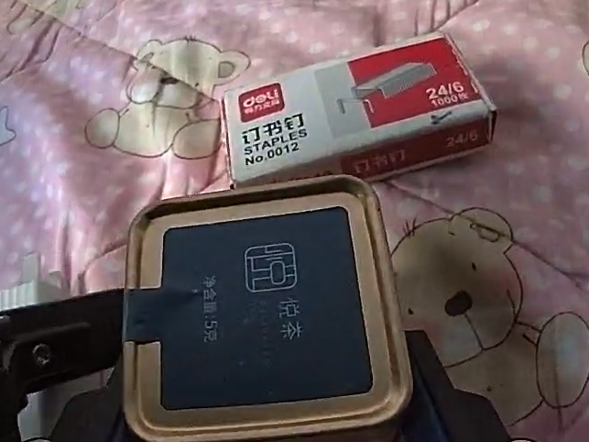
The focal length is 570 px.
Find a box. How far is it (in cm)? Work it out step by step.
Pixel: (406, 104)
Endpoints: (227, 153), (480, 86)
Apparent span = √((480 − 227)² + (153 − 86)²) = 262 px
Physical span ≈ 7.0 cm
Depth = focal length × physical span / apparent span = 570 × 7.0 / 262 = 15.2 cm
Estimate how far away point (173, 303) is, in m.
0.096
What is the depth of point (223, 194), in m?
0.106
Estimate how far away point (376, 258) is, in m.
0.095
